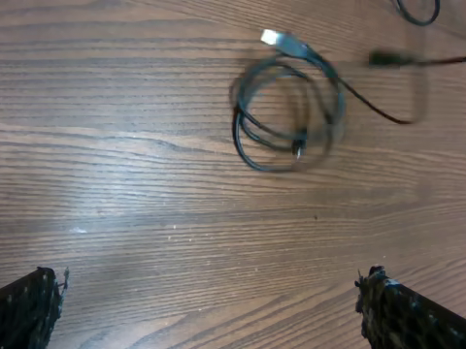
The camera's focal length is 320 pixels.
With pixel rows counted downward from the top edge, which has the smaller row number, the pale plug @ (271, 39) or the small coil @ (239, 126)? the pale plug
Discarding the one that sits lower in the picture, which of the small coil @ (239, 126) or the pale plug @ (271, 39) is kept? the pale plug
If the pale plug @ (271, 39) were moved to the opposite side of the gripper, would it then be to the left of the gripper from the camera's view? yes
